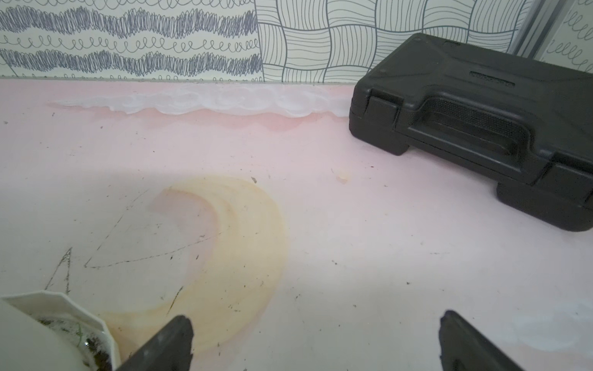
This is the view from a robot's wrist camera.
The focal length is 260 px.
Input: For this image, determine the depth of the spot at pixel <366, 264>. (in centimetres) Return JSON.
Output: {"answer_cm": 20.1}
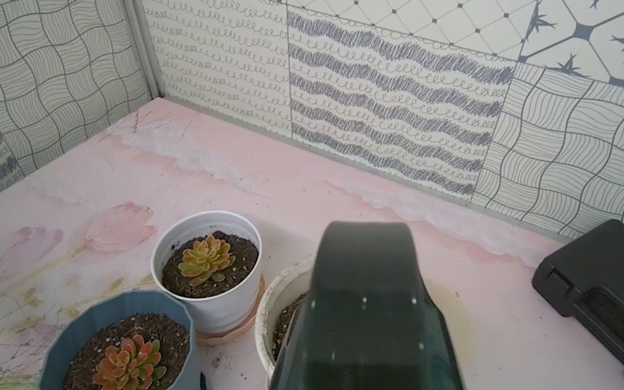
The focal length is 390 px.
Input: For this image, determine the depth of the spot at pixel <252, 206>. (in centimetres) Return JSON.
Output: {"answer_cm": 73.2}
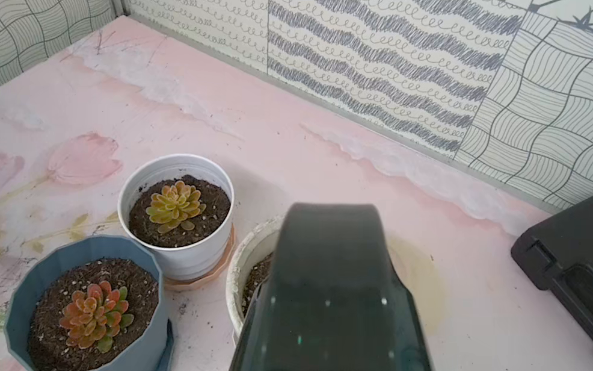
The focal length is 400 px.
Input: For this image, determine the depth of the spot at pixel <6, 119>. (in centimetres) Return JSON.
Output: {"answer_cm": 70.7}
